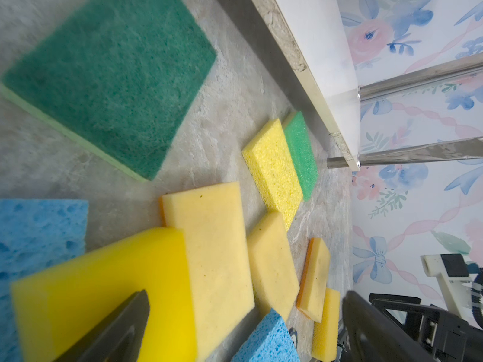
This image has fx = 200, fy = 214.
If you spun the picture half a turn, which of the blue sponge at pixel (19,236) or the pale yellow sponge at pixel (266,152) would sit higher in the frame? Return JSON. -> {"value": "the blue sponge"}
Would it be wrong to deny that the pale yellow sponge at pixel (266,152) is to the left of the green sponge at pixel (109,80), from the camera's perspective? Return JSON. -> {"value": "no"}
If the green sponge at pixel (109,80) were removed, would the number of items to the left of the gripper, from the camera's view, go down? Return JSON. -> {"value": "yes"}
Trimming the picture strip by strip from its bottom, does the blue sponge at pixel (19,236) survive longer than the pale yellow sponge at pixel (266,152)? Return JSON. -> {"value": "no"}
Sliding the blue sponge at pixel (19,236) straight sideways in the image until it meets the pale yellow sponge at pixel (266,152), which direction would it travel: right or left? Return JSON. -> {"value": "right"}
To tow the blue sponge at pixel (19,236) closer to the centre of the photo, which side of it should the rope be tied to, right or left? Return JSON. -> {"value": "right"}
